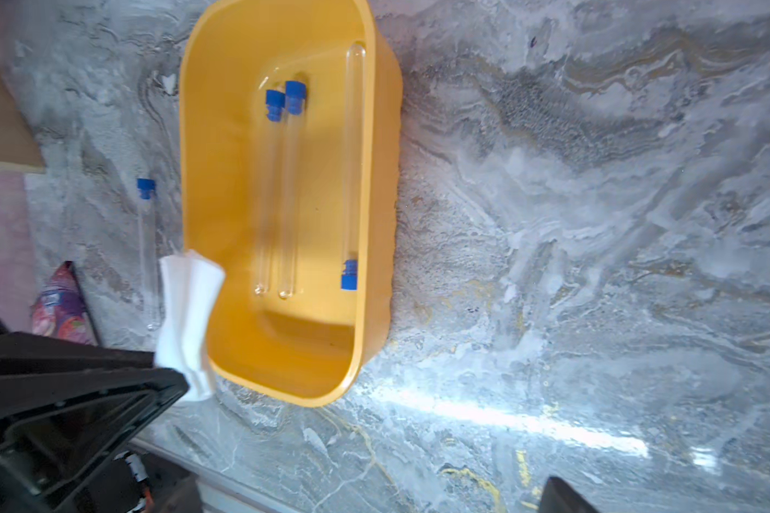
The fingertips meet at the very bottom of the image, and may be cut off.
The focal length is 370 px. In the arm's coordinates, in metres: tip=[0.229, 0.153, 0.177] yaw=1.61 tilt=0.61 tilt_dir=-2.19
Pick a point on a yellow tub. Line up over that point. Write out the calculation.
Yellow tub: pixel (293, 348)
Going straight down, the gripper lands at: (493, 349)
Offset right in the image ≈ -0.160 m
Offset up in the image ≈ -0.018 m
Image right, in the arm's axes = (cos(yaw), sin(yaw)) = (cos(1.61), sin(1.61)) = (-0.039, 0.999)
Image up, in the arm's axes = (-sin(yaw), cos(yaw)) = (-0.999, -0.039)
Move = offset right · image right + offset up · image up = -0.160 · (-0.039, 0.999) + (-0.018) · (-0.999, -0.039) = (0.024, -0.159) m
Goal = tip + move = (0.229, 0.153) + (0.024, -0.159) = (0.253, -0.006) m
Distance to move = √(0.024² + (-0.159)²) = 0.161 m
Lined up to begin with (within 0.02 m)? 0.161 ≥ 0.02, so no
